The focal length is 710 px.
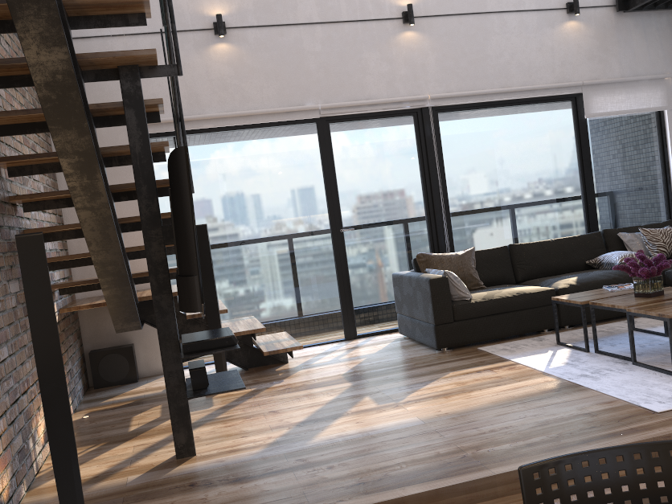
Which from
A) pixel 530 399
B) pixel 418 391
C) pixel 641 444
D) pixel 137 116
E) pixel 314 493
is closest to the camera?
pixel 641 444

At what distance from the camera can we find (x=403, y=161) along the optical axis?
668 centimetres

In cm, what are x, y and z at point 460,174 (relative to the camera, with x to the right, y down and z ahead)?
(119, -74, 681)

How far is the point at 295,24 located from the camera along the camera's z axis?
20.8ft

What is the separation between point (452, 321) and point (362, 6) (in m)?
3.03

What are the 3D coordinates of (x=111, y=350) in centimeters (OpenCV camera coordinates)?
(-183, 81, 587)

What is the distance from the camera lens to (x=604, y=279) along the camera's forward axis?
5737 mm

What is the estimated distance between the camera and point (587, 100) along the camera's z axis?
6.99m

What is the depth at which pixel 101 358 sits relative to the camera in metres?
5.86

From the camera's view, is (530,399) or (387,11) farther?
(387,11)

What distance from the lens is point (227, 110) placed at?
6242mm

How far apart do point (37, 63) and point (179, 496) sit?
197 cm

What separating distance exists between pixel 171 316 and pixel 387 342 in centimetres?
288

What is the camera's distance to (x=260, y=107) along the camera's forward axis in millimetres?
6301

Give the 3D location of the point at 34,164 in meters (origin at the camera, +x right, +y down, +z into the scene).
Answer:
(-1.67, -0.49, 4.05)

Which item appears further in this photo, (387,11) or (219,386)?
(387,11)

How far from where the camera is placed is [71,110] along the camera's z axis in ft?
11.1

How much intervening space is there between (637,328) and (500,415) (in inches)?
82.7

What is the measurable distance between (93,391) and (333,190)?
2653mm

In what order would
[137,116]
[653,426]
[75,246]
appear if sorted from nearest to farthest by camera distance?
[653,426]
[137,116]
[75,246]

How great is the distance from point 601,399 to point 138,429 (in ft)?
8.90

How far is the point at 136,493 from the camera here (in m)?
3.25

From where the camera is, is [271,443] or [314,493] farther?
[271,443]
